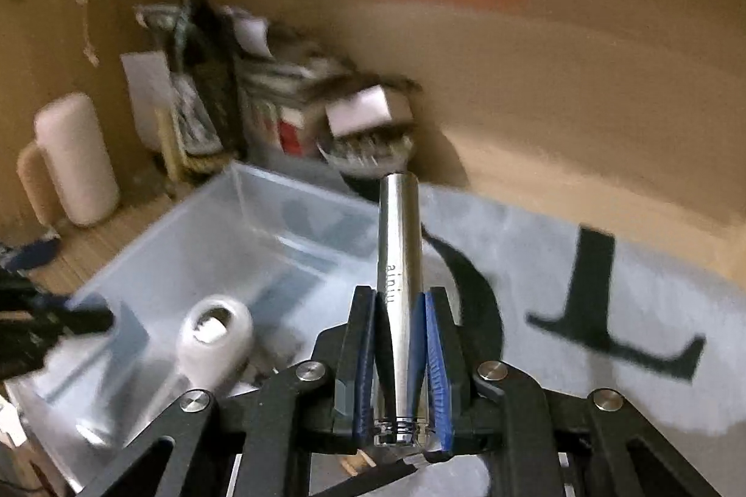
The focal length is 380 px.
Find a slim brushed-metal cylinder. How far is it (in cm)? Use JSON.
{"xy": [400, 319], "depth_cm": 10.7}
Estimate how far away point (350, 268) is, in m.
0.31
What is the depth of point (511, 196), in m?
0.44
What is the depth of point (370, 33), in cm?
41.3
